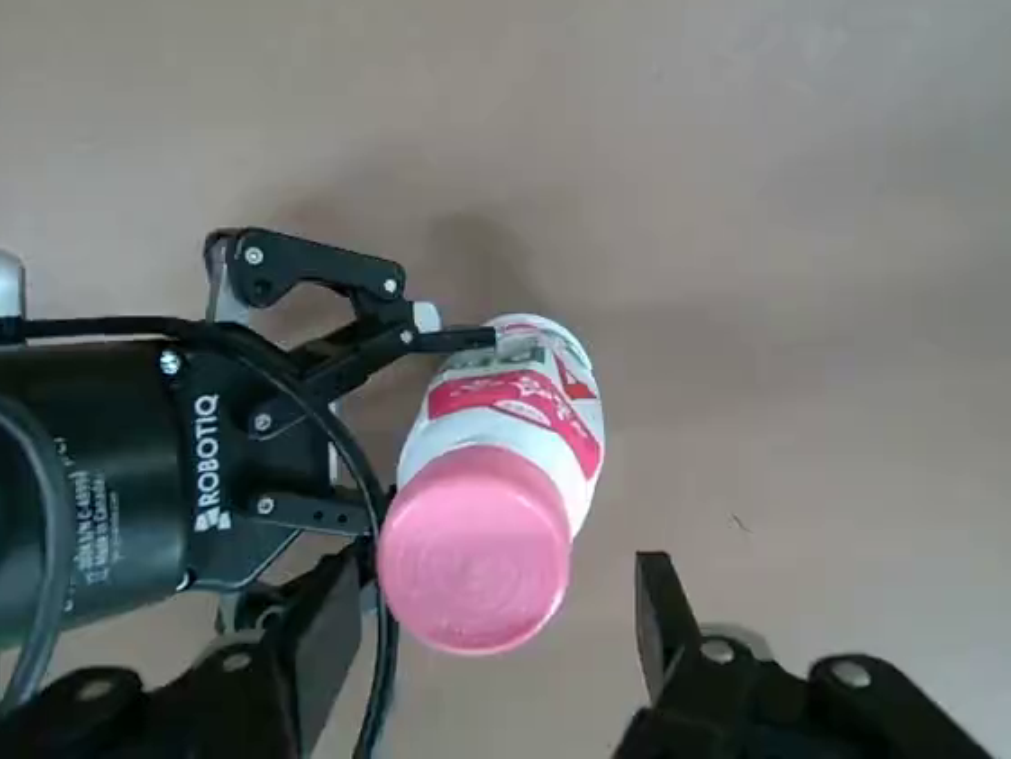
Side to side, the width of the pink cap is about 1.5 inches.
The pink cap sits 5.6 inches from the camera.
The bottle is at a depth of 6.2 inches.
